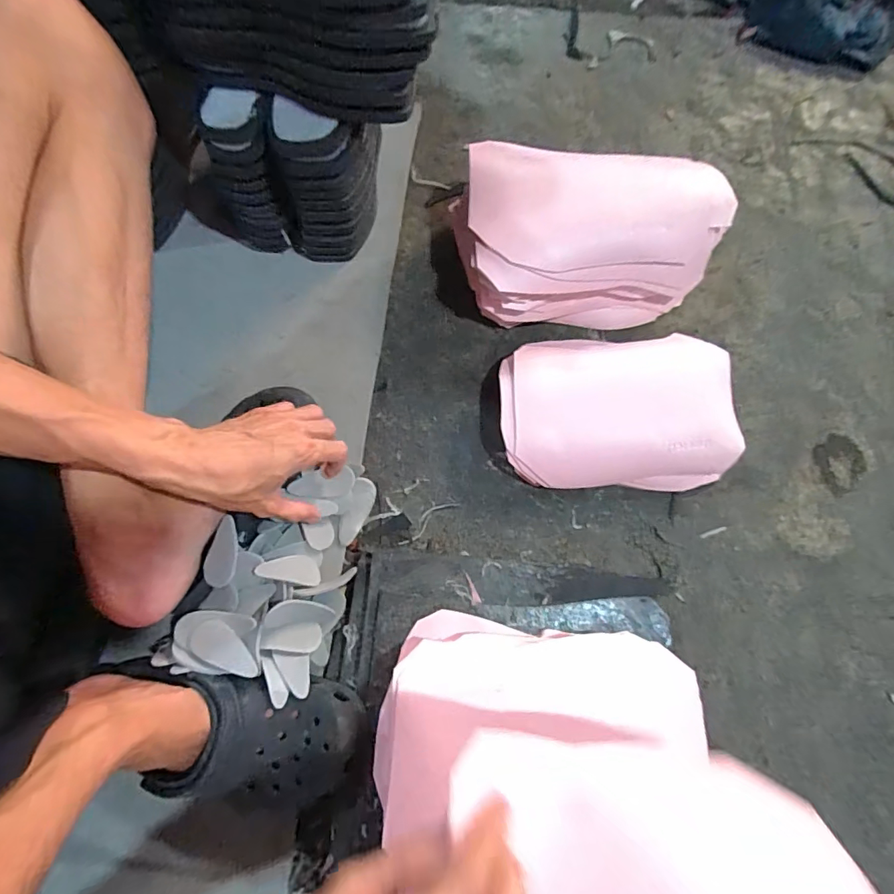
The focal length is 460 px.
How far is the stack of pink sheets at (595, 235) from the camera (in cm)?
57.0
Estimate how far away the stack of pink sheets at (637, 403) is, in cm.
54.0
